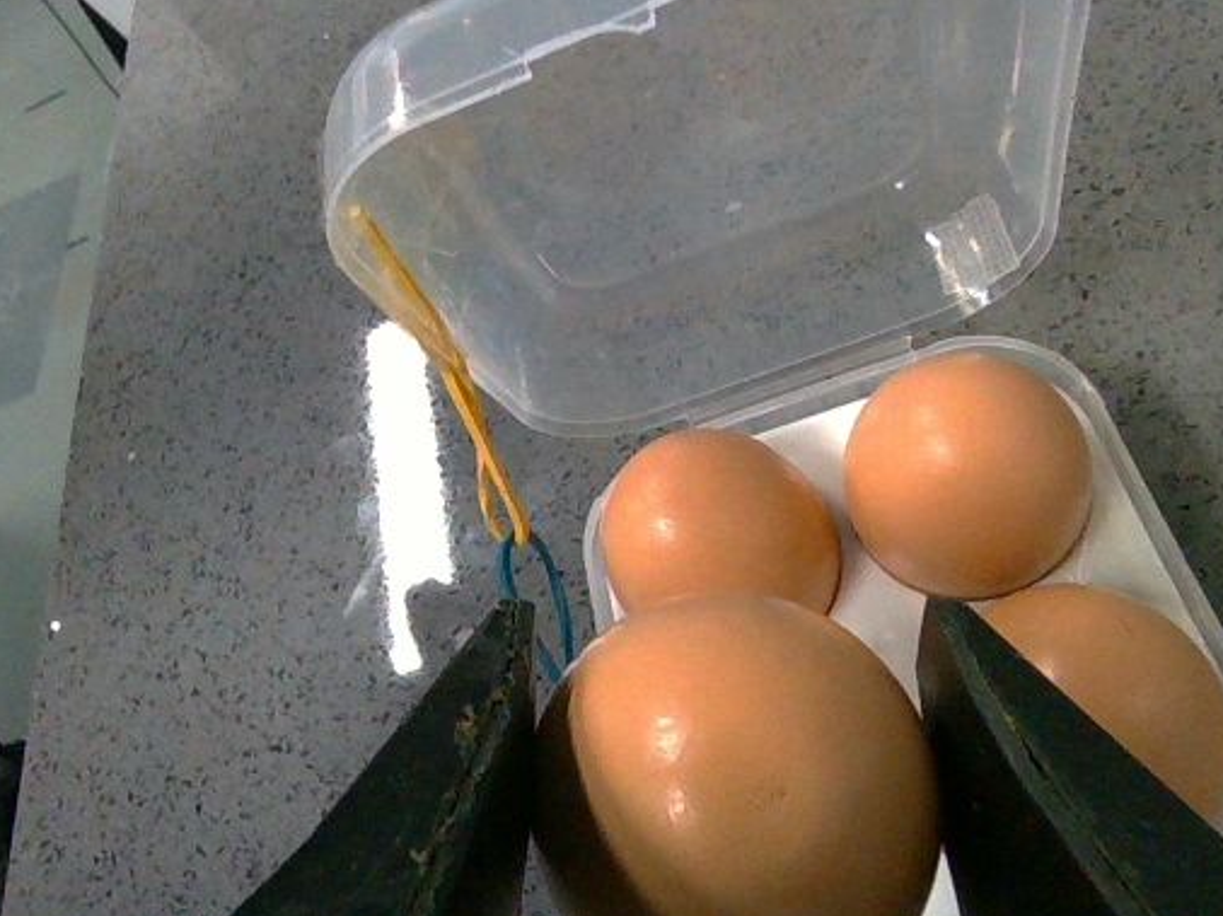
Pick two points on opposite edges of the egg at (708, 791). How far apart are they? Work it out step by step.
Real size ≈ 3.6 cm
Edge pixels: (537, 791), (934, 791)
Size in the image = 934 - 537 = 397 px
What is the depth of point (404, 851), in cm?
6.6
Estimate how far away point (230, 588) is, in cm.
27.3
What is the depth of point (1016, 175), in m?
0.158
